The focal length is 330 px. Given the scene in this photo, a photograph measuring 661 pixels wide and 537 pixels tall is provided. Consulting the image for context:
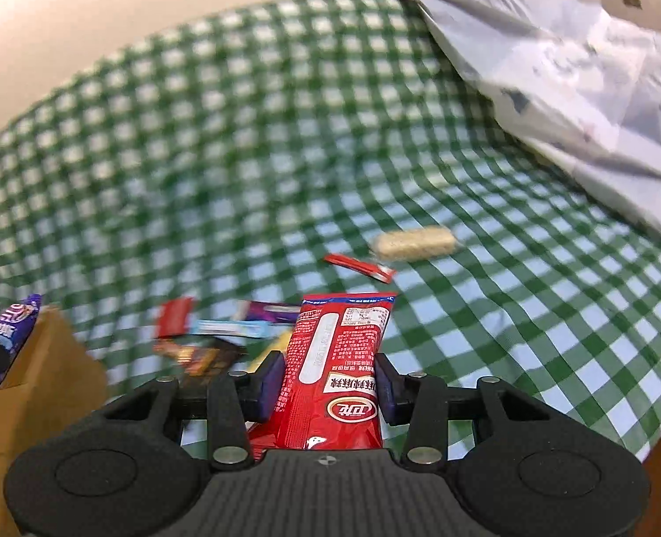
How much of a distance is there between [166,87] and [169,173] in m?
0.168

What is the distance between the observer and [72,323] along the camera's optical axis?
45.1 centimetres

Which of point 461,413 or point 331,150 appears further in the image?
point 331,150

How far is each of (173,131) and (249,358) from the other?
1.380 feet

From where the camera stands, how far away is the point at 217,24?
469 mm

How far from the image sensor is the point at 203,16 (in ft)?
1.520

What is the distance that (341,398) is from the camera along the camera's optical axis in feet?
0.385

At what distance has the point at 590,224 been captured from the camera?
0.414 m

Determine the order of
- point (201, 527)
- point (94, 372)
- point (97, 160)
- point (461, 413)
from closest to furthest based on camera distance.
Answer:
point (201, 527)
point (461, 413)
point (94, 372)
point (97, 160)

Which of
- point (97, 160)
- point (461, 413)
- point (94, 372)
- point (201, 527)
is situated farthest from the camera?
point (97, 160)

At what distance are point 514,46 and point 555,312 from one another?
62.8cm

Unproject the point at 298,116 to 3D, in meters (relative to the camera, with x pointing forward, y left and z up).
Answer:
(0.543, 0.057, 0.271)

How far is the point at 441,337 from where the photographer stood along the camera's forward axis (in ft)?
1.045

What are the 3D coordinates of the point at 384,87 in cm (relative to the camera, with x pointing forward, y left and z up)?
(57.7, -10.6, 35.8)

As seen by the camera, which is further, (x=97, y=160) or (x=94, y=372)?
(x=97, y=160)

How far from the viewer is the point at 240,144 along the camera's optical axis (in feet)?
1.704

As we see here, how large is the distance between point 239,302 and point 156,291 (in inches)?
6.45

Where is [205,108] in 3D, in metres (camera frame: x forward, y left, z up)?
(0.506, 0.220, 0.284)

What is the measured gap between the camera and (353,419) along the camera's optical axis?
0.356ft

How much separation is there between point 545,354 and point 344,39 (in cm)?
62.1

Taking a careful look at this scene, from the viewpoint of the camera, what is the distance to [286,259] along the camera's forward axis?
0.484m

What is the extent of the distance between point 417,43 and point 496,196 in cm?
37.1

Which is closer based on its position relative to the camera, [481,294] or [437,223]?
[481,294]
